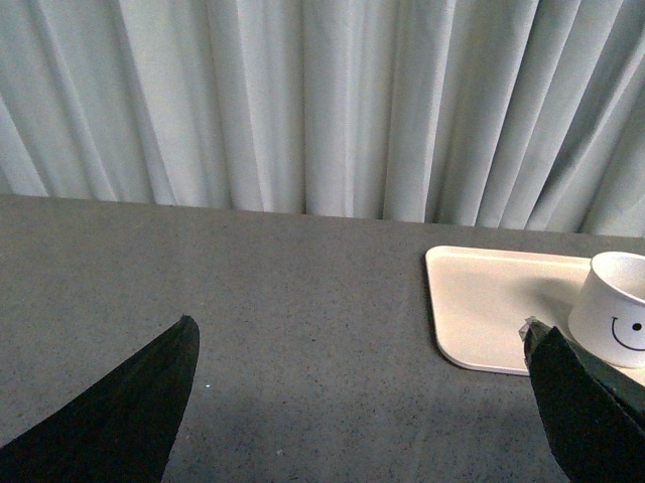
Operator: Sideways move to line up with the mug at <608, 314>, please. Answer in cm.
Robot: About 25.6 cm to the right, I think.
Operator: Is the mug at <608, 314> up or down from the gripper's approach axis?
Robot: It's down in the gripper's frame.
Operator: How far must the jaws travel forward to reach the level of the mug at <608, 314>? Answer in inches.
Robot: It's 8.3 in.
